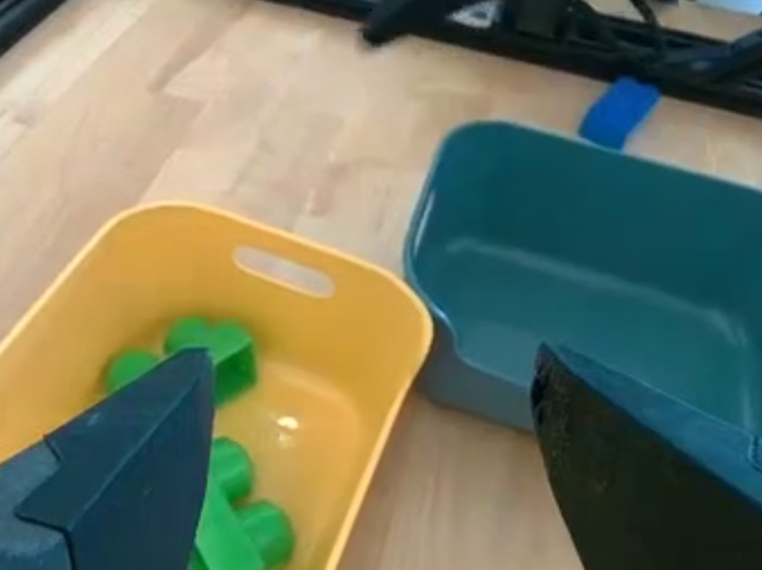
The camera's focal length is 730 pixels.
(1) how far is the small green block at column 233, row 345 off the gripper centerline, left or right? Measure in metres. Roughly is fine. Leave out the unit. Positive means right.
Solution: -0.04
(2) How far should I advance the hand so its fingertips are level with the small green block at column 233, row 345? Measure in metres. Roughly is fine. Leave out the unit.
Solution: 0.20
